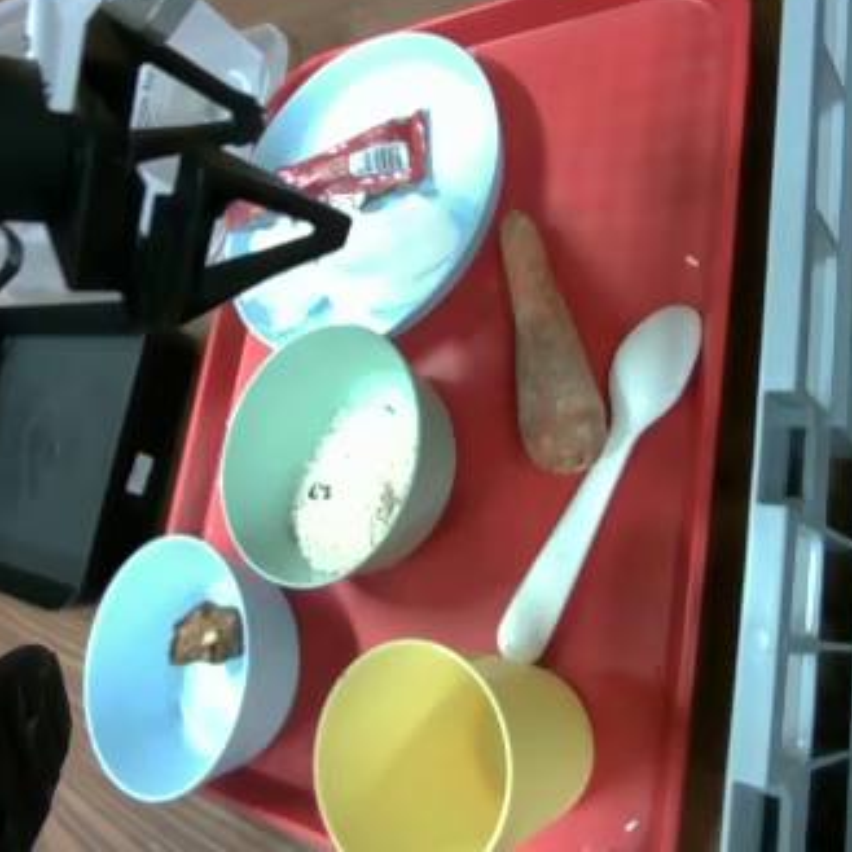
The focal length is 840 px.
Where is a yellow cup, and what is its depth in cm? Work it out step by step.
Pixel: (433, 749)
Endpoints: (317, 745), (594, 745)
Size in the image = 594 - 317 = 277 px
Physical size ≈ 10.0 cm
Distance = focal length × physical size / size in the image = 840 × 10.0 / 277 = 30.3 cm
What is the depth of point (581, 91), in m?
0.407
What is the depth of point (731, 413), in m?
0.323
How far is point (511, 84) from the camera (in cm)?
43.2
